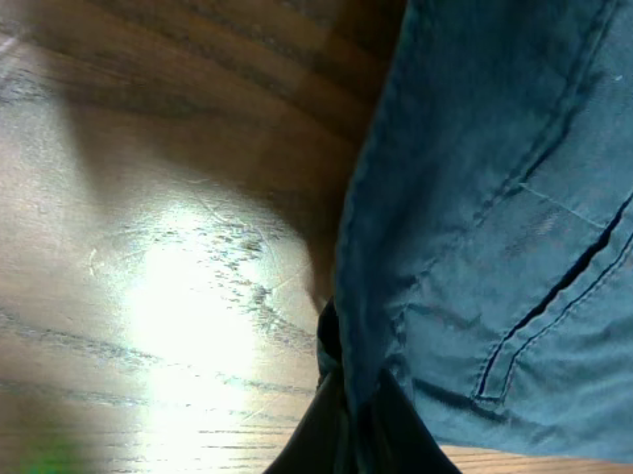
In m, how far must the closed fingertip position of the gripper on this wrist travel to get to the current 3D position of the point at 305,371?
0.043

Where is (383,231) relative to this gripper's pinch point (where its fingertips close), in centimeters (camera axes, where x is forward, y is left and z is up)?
(1.5, -0.8, 3.5)

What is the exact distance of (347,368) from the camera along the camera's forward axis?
88 mm

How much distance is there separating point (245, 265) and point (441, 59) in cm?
6.7

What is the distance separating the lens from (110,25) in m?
0.077

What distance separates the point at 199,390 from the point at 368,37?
0.105 metres

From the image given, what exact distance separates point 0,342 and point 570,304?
6.54 inches

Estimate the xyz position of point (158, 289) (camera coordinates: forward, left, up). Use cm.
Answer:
(10.7, 3.7, -1.2)

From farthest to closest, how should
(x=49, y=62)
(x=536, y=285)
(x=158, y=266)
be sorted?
(x=536, y=285)
(x=158, y=266)
(x=49, y=62)

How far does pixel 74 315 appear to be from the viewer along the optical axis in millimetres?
105

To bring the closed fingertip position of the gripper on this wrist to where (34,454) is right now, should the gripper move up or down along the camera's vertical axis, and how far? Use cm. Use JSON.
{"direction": "down", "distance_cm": 2.6}

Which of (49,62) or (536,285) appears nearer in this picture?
(49,62)

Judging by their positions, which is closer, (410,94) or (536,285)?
(410,94)

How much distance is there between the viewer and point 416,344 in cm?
13.2

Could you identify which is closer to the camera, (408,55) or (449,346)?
(408,55)

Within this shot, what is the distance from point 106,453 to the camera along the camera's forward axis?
0.131m

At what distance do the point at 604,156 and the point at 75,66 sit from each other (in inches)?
5.17

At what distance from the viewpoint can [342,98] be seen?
0.093m

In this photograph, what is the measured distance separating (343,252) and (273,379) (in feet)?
0.169

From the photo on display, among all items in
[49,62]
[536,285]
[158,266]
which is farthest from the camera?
[536,285]

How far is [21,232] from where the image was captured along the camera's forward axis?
0.302 feet

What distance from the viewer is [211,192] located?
0.319 ft

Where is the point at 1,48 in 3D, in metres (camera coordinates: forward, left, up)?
(0.076, 0.051, 0.031)

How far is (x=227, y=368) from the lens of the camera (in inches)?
4.95

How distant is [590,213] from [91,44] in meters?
0.136

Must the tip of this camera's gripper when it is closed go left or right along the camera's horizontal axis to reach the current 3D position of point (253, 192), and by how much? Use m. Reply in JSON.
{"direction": "left", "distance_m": 0.023}

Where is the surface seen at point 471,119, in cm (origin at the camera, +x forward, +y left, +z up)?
(10.3, -3.8, 2.9)
